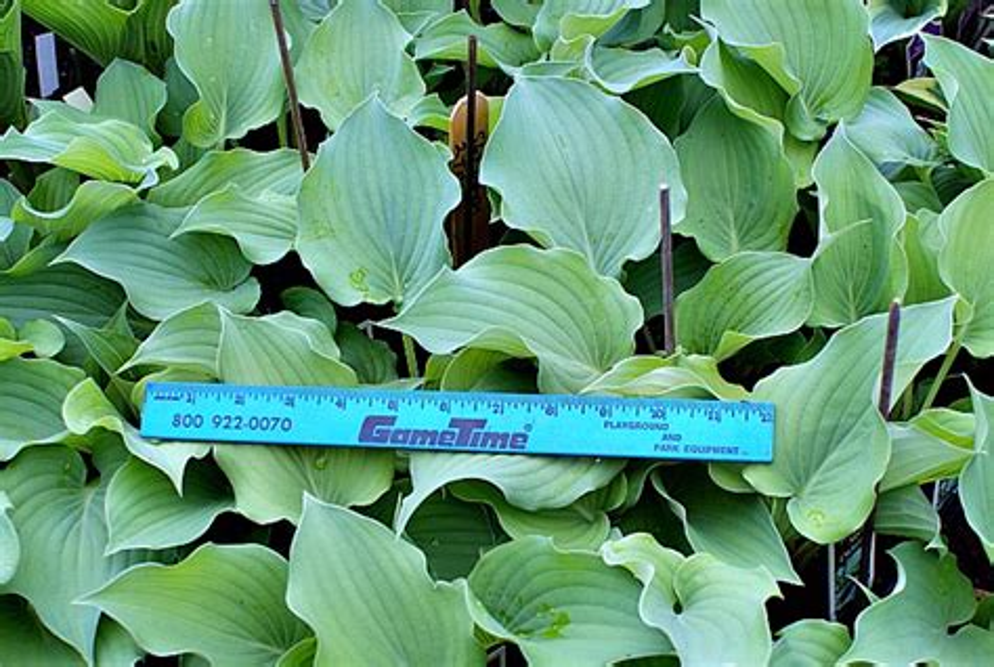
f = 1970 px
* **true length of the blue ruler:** 30.3 cm.
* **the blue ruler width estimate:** 2.4 cm.
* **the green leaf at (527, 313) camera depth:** 98.3 cm.
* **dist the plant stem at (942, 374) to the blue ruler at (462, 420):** 25.2 cm.
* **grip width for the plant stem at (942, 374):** 0.5 cm.
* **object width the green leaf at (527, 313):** 6.9 cm.
